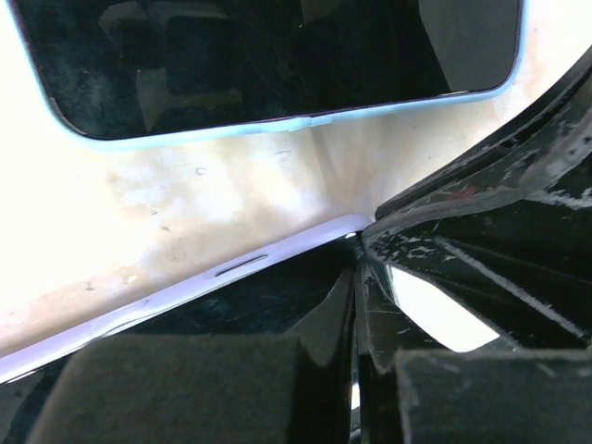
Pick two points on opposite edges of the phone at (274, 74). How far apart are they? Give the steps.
Real size ~ 14.4 cm
Endpoints: (37, 74), (513, 74)
Size in the image = 513 - 37 = 476 px
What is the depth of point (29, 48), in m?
0.09
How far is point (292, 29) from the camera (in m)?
0.11
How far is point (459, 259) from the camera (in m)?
0.11
